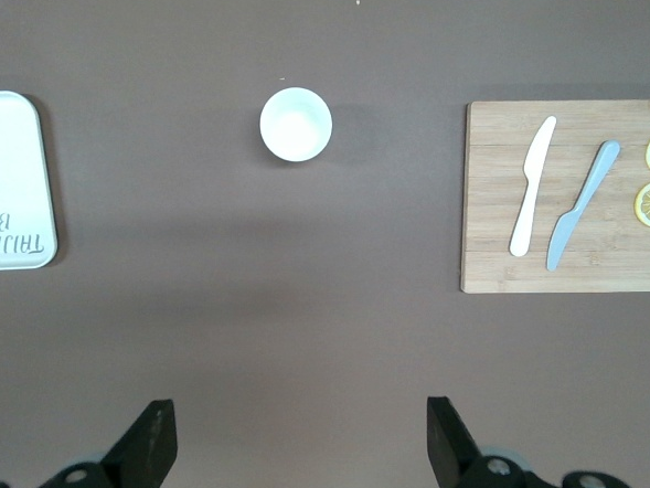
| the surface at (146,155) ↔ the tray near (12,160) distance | 7 inches. |
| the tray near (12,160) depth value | 21 inches. |
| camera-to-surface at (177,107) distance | 21 inches. |
